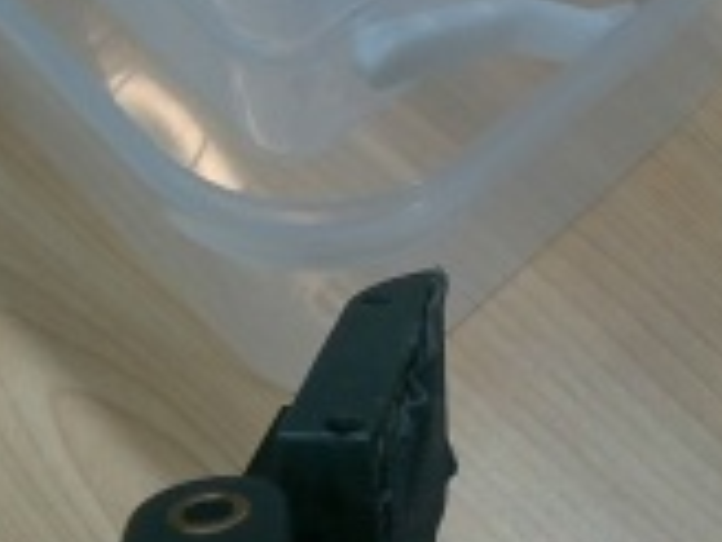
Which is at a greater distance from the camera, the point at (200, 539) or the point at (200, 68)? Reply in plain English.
The point at (200, 68) is farther.
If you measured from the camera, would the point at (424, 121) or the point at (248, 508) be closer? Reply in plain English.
I'd say the point at (248, 508).
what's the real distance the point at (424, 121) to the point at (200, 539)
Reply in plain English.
My estimate is 22.1 cm.
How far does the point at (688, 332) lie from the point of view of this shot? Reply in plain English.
Approximately 25.1 cm.
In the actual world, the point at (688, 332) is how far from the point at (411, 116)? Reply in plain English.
Straight line: 10.1 cm.
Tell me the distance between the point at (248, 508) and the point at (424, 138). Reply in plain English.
It's about 21.4 cm.
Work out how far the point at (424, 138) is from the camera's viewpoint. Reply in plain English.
Roughly 27.7 cm.
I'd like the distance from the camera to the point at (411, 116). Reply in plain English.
It's roughly 28.0 cm from the lens.
